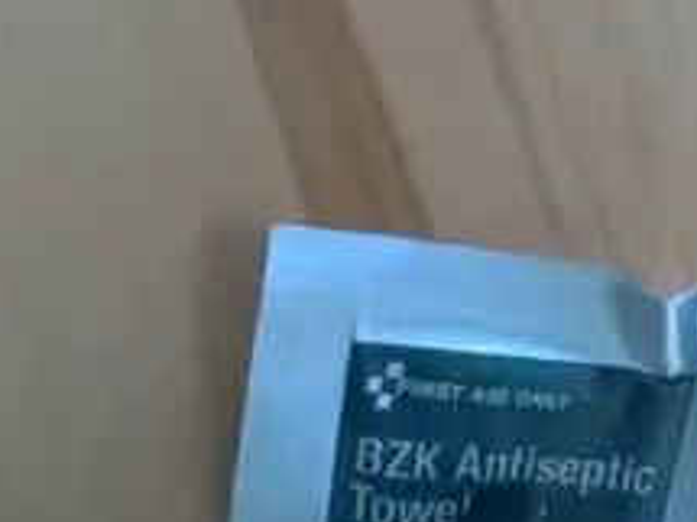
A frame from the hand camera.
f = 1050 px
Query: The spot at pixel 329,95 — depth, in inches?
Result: 3.5 inches
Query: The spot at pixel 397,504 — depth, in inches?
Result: 3.6 inches
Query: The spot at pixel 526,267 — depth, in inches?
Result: 3.5 inches
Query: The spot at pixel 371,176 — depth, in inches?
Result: 3.6 inches
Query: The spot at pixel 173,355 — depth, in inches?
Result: 3.6 inches
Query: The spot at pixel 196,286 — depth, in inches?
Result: 3.6 inches
